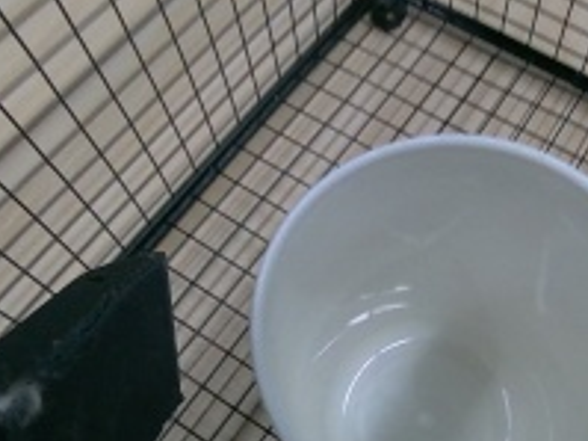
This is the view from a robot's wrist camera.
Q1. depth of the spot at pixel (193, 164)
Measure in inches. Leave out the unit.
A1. 9.8

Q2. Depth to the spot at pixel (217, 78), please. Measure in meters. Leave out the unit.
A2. 0.271

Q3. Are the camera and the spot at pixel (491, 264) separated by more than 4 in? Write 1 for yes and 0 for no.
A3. 1

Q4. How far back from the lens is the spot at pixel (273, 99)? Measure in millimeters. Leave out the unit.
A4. 258

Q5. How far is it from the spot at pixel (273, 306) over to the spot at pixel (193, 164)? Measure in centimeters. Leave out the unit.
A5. 14.3

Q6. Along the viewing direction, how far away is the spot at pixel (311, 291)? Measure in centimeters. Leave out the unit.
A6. 13.6

